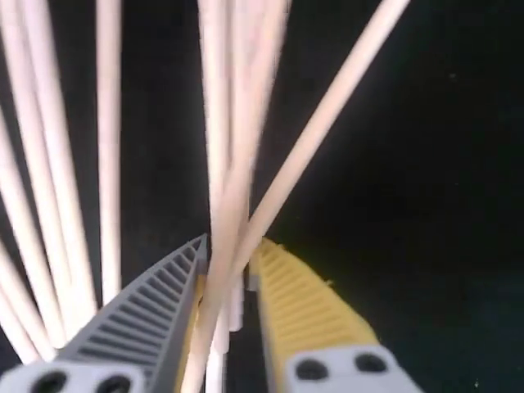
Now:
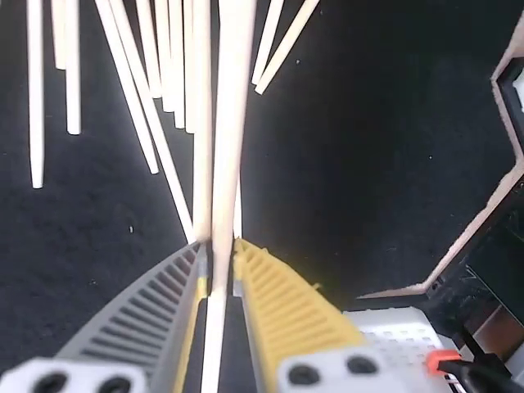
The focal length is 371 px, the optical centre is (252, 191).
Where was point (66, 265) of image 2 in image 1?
out of view
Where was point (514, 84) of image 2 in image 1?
out of view
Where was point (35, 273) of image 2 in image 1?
out of view
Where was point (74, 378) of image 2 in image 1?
on the gripper
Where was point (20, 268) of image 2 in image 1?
out of view
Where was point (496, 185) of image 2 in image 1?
out of view
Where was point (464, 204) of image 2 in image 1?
out of view
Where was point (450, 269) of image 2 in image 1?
out of view
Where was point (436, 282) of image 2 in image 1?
out of view
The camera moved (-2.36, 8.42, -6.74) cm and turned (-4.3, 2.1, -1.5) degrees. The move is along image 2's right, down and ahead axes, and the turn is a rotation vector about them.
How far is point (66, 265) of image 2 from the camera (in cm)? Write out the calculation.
In image 1: out of view, so can't triangulate
Depth by eye ≈ 24.3 cm
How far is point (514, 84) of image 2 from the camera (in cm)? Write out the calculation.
In image 1: out of view, so can't triangulate
Depth by eye ≈ 19.6 cm
